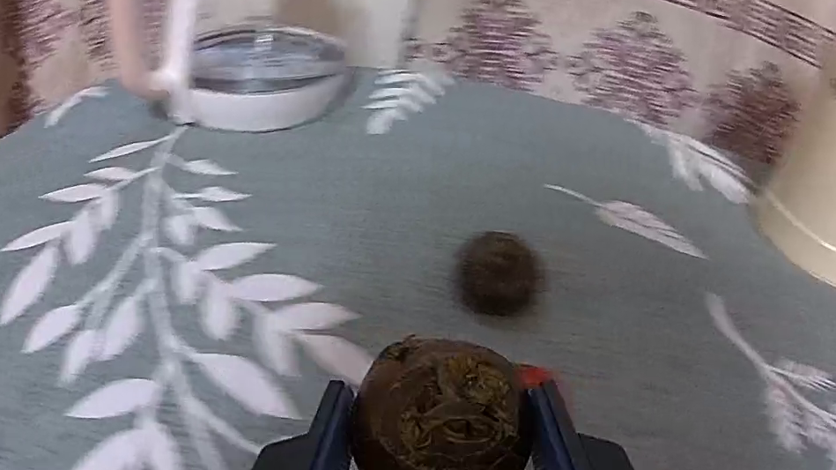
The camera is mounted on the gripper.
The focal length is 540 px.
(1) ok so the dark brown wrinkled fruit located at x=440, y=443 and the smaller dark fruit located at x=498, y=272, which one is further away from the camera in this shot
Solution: The smaller dark fruit
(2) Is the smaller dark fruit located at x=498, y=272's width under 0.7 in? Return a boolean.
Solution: False
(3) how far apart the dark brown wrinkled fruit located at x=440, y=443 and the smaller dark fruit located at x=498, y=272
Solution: 15.1 cm
